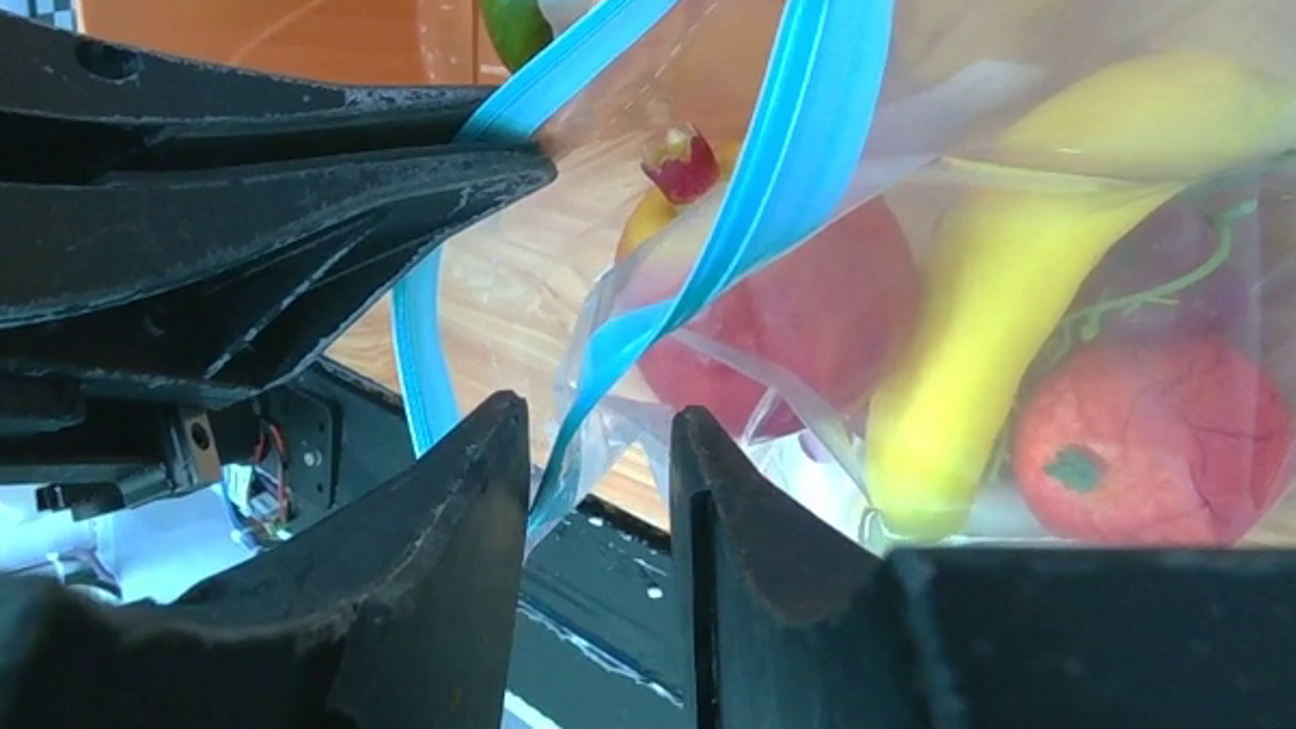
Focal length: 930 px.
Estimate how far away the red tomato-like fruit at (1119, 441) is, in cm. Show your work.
Physical size: about 7.0 cm
Endpoints: (1014, 441), (1292, 441)
Size in the image = 1292 - 1014 = 278 px
Distance = focal length * physical size / size in the image = 930 * 7.0 / 278 = 23.4 cm
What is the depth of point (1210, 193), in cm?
23.7
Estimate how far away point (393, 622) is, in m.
0.07
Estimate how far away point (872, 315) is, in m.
0.22
